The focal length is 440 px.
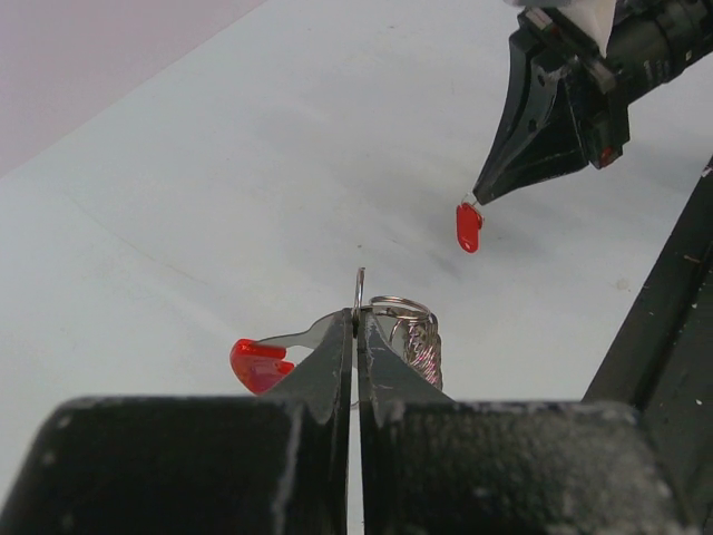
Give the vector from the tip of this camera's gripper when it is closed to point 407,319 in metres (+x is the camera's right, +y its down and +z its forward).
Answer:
(0.019, 0.000, 0.014)

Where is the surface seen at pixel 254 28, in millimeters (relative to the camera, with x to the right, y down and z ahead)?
(-167, -382, 681)

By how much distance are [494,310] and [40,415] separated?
0.418 meters

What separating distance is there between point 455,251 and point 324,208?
0.492 ft

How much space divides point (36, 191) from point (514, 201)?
57.1cm

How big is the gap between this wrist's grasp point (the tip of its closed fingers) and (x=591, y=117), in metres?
0.218

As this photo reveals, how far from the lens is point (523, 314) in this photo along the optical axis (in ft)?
1.318

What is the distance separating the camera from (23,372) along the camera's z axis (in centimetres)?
40.4

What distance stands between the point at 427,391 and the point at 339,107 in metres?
0.544

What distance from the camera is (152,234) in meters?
0.483

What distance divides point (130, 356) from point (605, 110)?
0.431 m

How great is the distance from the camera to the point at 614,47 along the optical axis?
0.241 metres

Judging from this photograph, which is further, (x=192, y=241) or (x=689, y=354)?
(x=192, y=241)

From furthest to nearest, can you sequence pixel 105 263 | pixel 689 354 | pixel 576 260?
pixel 105 263 > pixel 576 260 > pixel 689 354

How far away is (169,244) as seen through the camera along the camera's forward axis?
0.474 m

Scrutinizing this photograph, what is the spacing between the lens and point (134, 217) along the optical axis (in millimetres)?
498

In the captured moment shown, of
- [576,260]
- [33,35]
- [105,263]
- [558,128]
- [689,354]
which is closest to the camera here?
[558,128]

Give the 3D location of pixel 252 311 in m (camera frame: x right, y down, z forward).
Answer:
(-0.105, 0.039, 0.422)

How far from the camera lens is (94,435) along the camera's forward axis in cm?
3.3

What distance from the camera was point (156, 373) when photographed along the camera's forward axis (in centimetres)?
39.5

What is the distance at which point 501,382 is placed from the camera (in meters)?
0.369

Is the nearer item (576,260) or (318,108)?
(576,260)

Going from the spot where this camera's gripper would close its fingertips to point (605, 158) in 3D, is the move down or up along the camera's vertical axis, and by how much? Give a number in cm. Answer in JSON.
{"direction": "up", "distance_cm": 9.3}

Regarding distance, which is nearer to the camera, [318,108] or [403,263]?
[403,263]

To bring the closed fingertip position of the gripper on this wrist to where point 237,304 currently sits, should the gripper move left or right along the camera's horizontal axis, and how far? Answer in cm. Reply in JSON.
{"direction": "left", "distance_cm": 11.9}

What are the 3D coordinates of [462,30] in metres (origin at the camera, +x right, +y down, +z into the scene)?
(0.152, -0.355, 0.638)

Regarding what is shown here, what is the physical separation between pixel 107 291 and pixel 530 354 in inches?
16.55
